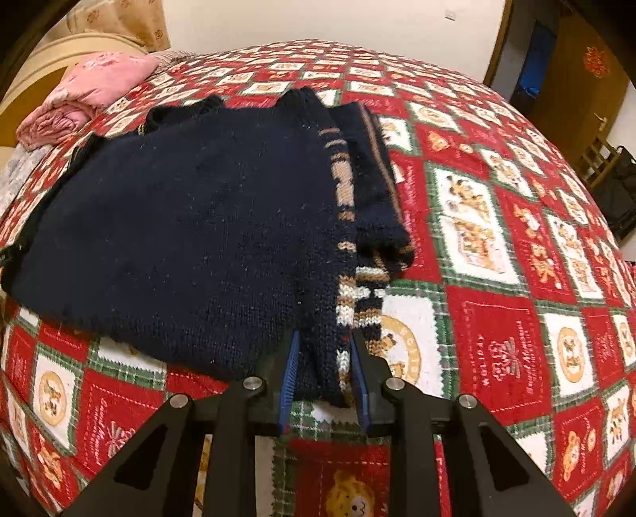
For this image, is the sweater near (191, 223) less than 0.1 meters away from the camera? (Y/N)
N

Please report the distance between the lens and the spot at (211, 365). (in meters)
0.108 meters

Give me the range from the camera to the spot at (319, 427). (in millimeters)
104 millimeters

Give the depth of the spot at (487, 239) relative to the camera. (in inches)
6.9 inches

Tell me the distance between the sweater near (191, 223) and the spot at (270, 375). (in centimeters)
11.8 centimeters

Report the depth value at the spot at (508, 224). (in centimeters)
18.8 centimeters

